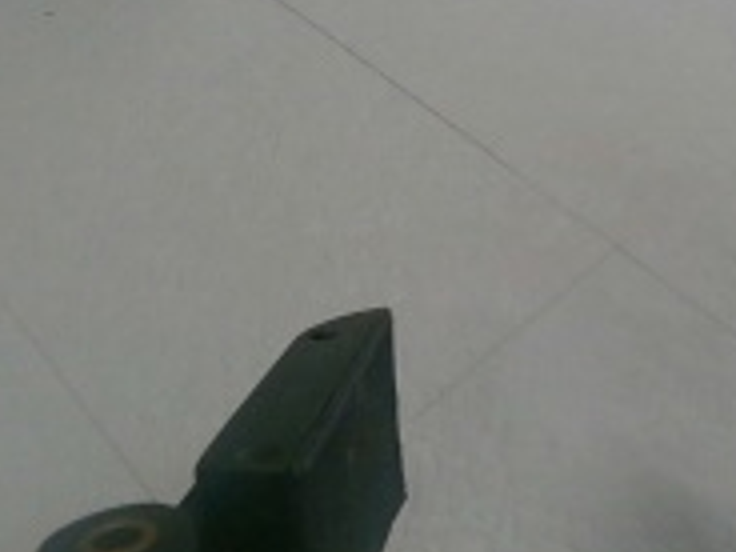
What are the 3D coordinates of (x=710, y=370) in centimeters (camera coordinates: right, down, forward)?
(6.1, 1.7, 14.7)

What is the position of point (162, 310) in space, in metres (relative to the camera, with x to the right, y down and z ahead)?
(-0.039, 0.007, 0.181)

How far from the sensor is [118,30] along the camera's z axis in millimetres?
238

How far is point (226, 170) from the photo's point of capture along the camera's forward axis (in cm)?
20.1

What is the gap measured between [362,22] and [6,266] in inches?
3.85

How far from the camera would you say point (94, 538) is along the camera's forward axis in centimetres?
7.2

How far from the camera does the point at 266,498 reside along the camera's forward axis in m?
0.071

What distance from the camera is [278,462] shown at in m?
0.072

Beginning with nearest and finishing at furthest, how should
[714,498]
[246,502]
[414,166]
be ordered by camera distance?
[246,502]
[714,498]
[414,166]

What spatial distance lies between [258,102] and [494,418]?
10.0 centimetres

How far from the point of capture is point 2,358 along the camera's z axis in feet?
0.596

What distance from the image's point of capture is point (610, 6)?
0.210 m

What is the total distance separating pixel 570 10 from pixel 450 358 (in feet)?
0.334

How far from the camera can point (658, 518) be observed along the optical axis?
13.4 centimetres

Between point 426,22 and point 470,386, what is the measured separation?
0.104 metres

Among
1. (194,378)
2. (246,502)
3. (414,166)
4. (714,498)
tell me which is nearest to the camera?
(246,502)

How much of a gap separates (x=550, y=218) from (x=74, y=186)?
10.4cm

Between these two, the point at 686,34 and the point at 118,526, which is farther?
the point at 686,34

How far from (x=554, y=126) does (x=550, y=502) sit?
87 millimetres

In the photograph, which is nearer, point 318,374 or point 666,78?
point 318,374

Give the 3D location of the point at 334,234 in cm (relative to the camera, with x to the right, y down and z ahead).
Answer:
(-0.6, -0.8, 18.4)

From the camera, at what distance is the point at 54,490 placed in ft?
0.531

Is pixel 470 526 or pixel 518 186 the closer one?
pixel 470 526
